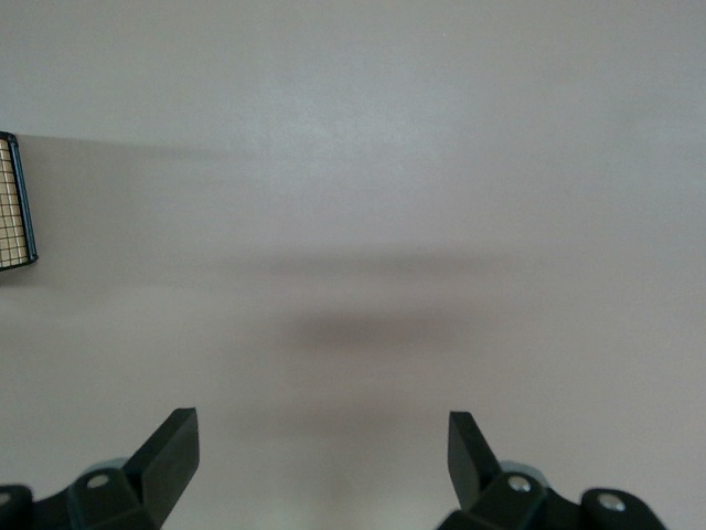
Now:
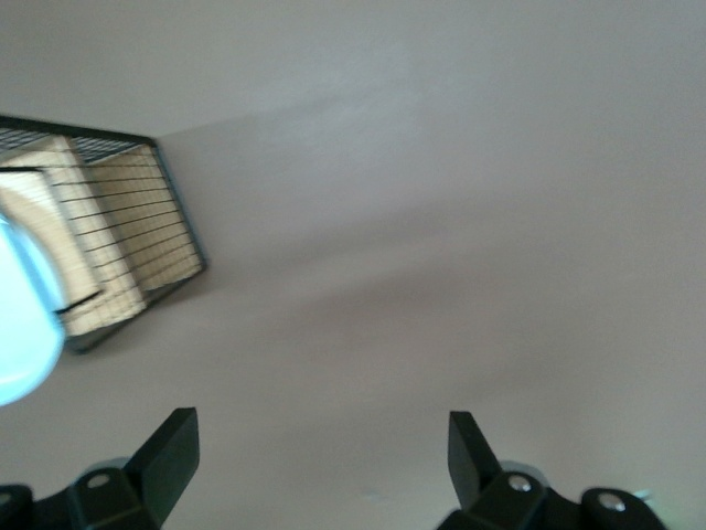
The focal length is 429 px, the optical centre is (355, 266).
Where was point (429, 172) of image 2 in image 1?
[256, 238]
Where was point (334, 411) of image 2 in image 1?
[123, 427]
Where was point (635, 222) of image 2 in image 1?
[428, 332]
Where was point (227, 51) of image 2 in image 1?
[102, 81]
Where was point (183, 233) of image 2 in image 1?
[18, 226]
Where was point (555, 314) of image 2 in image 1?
[343, 393]
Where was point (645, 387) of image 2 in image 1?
[411, 479]
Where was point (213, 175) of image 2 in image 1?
[62, 183]
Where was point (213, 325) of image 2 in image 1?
[27, 317]
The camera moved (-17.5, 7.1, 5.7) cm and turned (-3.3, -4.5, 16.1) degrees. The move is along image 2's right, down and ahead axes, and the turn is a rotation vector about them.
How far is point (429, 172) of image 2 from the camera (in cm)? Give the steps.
Match in image 1: (256, 238)
Lens distortion: small
Corrected for the turn = (256, 238) rotated by (3.3, 4.5, -16.1) degrees = (283, 238)
Shift in x = 283 - 429 = -146 px
Pixels from centre = 283 - 355 = -72 px
Depth = (focal length · move right - pixels from centre · move ahead) / shift = (429 · (-17.5) - (-72) · 5.7) / (-146) = (-7507.5 - (-410.4)) / (-146) = -7097.1 / (-146) = 48.6 cm
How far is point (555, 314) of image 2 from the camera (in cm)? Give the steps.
Match in image 1: (343, 393)
Lens distortion: small
Corrected for the turn = (343, 393) rotated by (3.3, 4.5, -16.1) degrees = (408, 361)
Shift in x = 408 - 555 = -147 px
Pixels from centre = 408 - 355 = 53 px
Depth = (focal length · move right - pixels from centre · move ahead) / shift = (429 · (-17.5) - 53 · 5.7) / (-147) = (-7507.5 - 302.1) / (-147) = -7809.6 / (-147) = 53.1 cm
